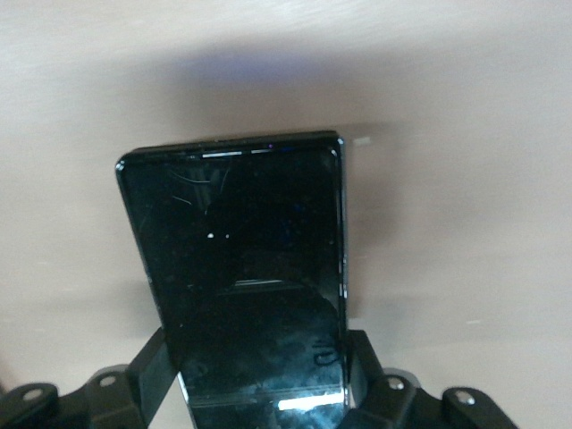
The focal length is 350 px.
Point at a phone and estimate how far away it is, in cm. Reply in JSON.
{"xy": [237, 219], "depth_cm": 11.3}
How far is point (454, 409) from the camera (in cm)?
9.6
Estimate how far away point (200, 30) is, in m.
0.108
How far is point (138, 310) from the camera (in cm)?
15.9
